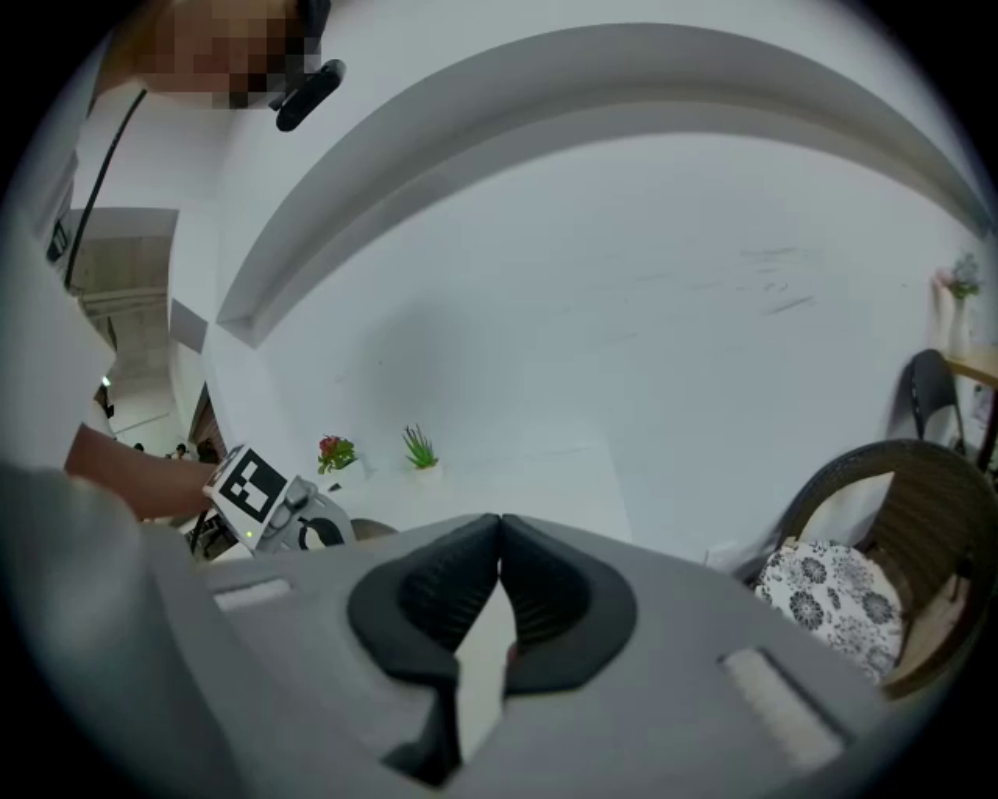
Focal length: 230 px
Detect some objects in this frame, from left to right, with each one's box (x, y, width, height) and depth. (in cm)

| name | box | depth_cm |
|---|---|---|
| green potted plant | [318, 435, 47, 53] | 53.4 |
| white flower vase | [329, 460, 37, 30] | 56.5 |
| green potted plant | [404, 426, 39, 58] | 47.2 |
| white flower vase | [412, 463, 32, 24] | 46.5 |

